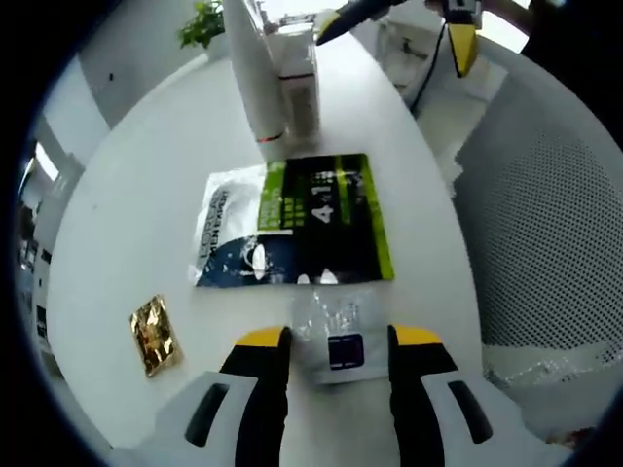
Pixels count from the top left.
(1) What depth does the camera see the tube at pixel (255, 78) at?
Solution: 10.3 centimeters
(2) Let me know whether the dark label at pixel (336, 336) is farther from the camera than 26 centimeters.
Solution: No
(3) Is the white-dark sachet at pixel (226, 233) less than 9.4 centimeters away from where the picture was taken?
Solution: No
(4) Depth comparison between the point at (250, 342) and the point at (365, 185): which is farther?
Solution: The point at (365, 185)
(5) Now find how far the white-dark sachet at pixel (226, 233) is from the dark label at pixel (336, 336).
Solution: 11.4 centimeters
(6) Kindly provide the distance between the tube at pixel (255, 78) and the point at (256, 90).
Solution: 1.1 centimeters
